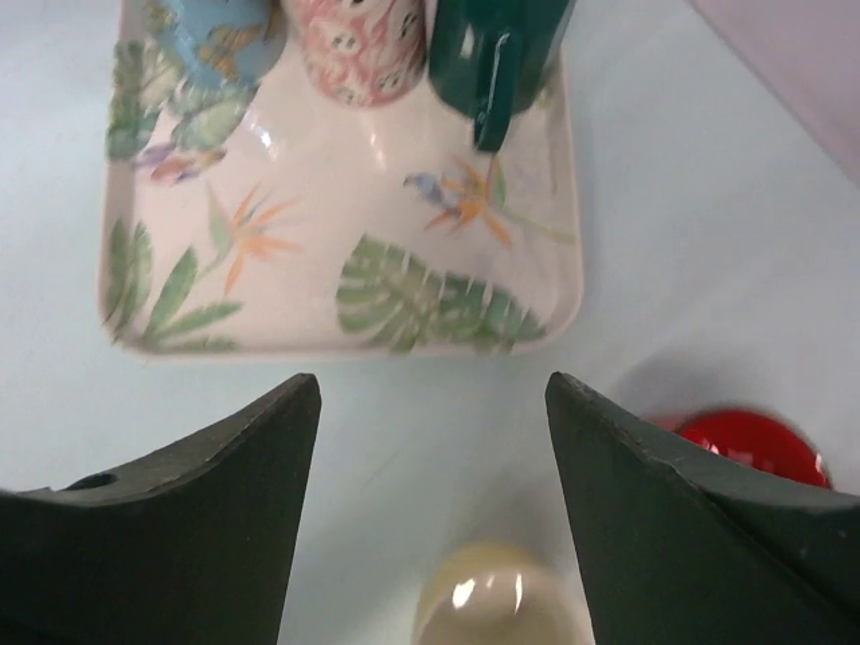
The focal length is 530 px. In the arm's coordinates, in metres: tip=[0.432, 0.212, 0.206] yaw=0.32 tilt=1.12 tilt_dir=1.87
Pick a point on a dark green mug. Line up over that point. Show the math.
Dark green mug: pixel (497, 55)
Going straight down, the gripper lands at: (424, 421)
Error right in the image ≈ 0.039 m
Error up in the image ≈ 0.191 m
Image right, in the arm's axes = (cos(yaw), sin(yaw)) = (cos(0.32), sin(0.32)) = (0.949, 0.315)
Image up, in the arm's axes = (-sin(yaw), cos(yaw)) = (-0.315, 0.949)
Move = error right × image right + error up × image up = 0.039 × (0.949, 0.315) + 0.191 × (-0.315, 0.949) = (-0.023, 0.194) m
Target = tip + move = (0.432, 0.212) + (-0.023, 0.194) = (0.409, 0.406) m
Distance to move = √((-0.023)² + 0.194²) = 0.195 m
Lined up before the move (within 0.02 m)? 0.195 ≥ 0.02, so no
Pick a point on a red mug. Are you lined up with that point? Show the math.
Red mug: pixel (753, 448)
Going straight down, the gripper lands at: (424, 421)
Error right in the image ≈ 0.167 m
Error up in the image ≈ -0.018 m
Image right, in the arm's axes = (cos(yaw), sin(yaw)) = (cos(0.32), sin(0.32)) = (0.949, 0.315)
Image up, in the arm's axes = (-sin(yaw), cos(yaw)) = (-0.315, 0.949)
Move = error right × image right + error up × image up = 0.167 × (0.949, 0.315) + (-0.018) × (-0.315, 0.949) = (0.164, 0.036) m
Target = tip + move = (0.432, 0.212) + (0.164, 0.036) = (0.596, 0.248) m
Distance to move = √(0.164² + 0.036²) = 0.168 m
Lined up (within 0.02 m)? 0.168 ≥ 0.02, so no
